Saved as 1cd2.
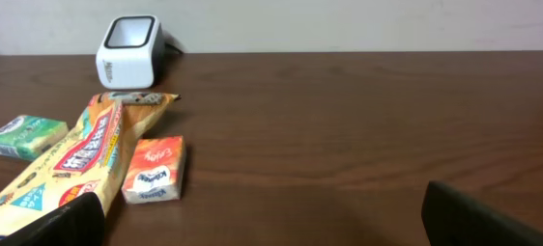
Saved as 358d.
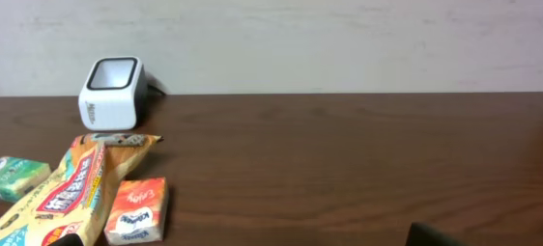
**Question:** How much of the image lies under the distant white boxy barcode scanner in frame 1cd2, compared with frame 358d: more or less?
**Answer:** more

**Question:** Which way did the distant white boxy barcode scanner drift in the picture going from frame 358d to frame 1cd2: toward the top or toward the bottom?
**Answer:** toward the top

